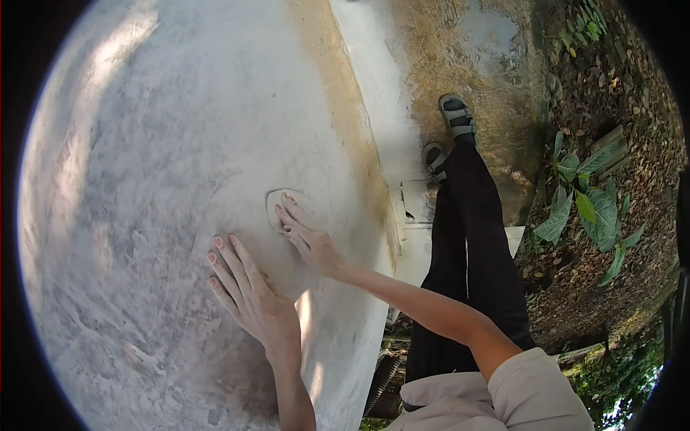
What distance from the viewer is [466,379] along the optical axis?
0.330 metres

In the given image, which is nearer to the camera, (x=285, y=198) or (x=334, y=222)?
(x=285, y=198)

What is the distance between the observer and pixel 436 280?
554mm

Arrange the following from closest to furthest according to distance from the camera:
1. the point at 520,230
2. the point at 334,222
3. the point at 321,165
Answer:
the point at 321,165
the point at 334,222
the point at 520,230

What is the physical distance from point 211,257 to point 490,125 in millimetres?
994

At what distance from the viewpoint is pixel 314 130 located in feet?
1.527

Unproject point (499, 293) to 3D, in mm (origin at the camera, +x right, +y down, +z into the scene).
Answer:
(294, 151, 369)

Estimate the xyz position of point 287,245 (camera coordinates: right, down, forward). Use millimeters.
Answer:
(-124, 46, 382)

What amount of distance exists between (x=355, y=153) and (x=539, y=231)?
76.4cm

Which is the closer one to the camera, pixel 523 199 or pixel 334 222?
pixel 334 222

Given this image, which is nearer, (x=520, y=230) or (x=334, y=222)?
(x=334, y=222)

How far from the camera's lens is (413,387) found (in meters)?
0.402

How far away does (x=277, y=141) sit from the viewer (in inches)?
13.84

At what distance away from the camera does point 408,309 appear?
34.1 centimetres

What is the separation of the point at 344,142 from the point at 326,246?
36.6 cm

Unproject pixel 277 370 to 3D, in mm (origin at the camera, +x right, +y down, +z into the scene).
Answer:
(-114, 214, 247)

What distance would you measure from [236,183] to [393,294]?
301mm

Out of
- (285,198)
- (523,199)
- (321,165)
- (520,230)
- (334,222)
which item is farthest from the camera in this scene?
(520,230)

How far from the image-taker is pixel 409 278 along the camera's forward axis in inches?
64.02

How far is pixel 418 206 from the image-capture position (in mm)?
1167

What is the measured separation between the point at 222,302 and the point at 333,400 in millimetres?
500

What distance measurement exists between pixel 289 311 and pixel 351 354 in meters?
0.473

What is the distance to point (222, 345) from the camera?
0.220m
